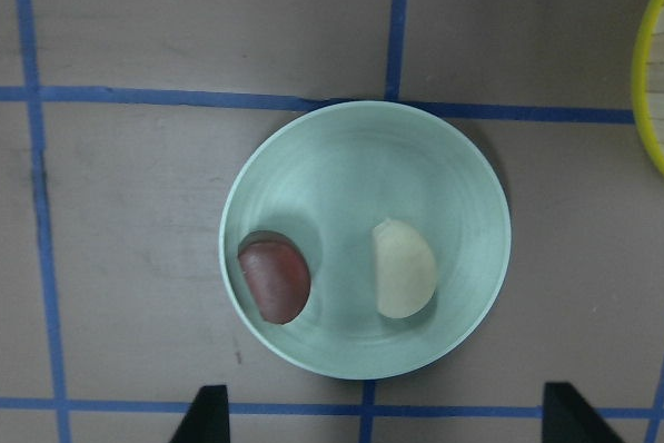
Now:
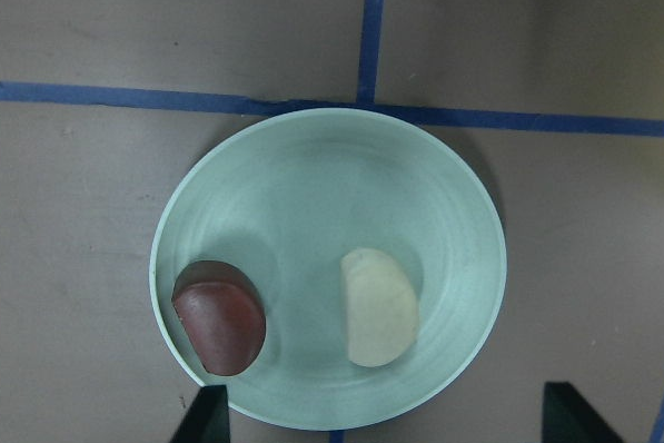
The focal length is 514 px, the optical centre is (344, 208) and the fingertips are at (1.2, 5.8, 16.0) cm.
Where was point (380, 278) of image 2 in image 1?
[404, 240]
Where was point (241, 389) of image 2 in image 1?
[289, 342]
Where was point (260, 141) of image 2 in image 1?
[307, 131]
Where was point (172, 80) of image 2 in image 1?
[240, 84]
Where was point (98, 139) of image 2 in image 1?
[182, 132]
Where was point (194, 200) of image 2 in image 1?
[254, 180]
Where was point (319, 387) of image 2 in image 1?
[354, 344]
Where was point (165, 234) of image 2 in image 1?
[232, 205]
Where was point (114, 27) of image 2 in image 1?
[198, 44]
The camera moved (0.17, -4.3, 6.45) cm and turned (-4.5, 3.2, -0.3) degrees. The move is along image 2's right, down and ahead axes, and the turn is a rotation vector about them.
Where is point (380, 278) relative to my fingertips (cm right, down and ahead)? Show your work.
In image 1: (404, 240)
Lens distortion: small
With the camera's turn undone = (404, 240) rotated by (4.5, -3.2, 0.3) degrees = (375, 200)
Shift in y = 200 - 278 = -78 px
Pixels from centre = 200 - 208 = -8 px
Depth = (focal length · move down - pixels from centre · move ahead) / shift = (514 · (-4.3) - (-8) · 6.45) / (-78) = (-2210.2 - (-51.6)) / (-78) = -2158.6 / (-78) = 27.7 cm
Right of the camera = (x - centre x) · depth / focal length = (380 - 344) · 27.7 / 514 = 1.9 cm
Down from the camera = (y - centre y) · depth / focal length = (278 - 208) · 27.7 / 514 = 3.8 cm
Offset = (right, down, depth) - fingertips = (1.9, 3.8, 27.7) - (1.2, 5.8, 16.0) = (0.7, -2.0, 11.7) cm
Would closing now pinch that exact spot? no
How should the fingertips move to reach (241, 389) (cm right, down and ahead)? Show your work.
In image 1: (289, 342)
Lens distortion: small
With the camera's turn undone = (289, 342) rotated by (4.5, -3.2, 0.3) degrees = (260, 300)
Shift in y = 300 - 389 = -89 px
Pixels from centre = 300 - 208 = 92 px
Depth = (focal length · move down - pixels from centre · move ahead) / shift = (514 · (-4.3) - 92 · 6.45) / (-89) = (-2210.2 - 593.4) / (-89) = -2803.6 / (-89) = 31.5 cm
Right of the camera = (x - centre x) · depth / focal length = (241 - 344) · 31.5 / 514 = -6.3 cm
Down from the camera = (y - centre y) · depth / focal length = (389 - 208) · 31.5 / 514 = 11.1 cm
Offset = (right, down, depth) - fingertips = (-6.3, 11.1, 31.5) - (1.2, 5.8, 16.0) = (-7.5, 5.3, 15.5) cm
Would closing now pinch that exact spot? no
